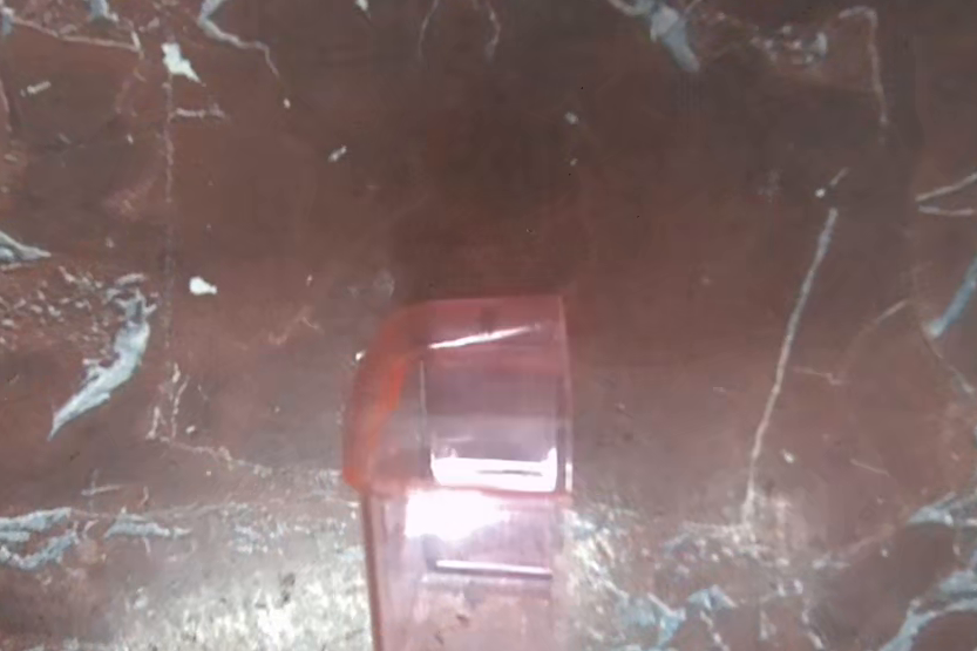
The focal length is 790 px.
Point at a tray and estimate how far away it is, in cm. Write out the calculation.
Pixel: (470, 537)
Opposite edges: (363, 531), (567, 531)
Apparent span = 567 - 363 = 204 px
Actual span ≈ 4.3 cm
Depth = focal length * actual span / apparent span = 790 * 4.3 / 204 = 16.7 cm
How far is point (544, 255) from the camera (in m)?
0.15
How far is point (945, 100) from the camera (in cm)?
13.4
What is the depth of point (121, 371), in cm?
16.8
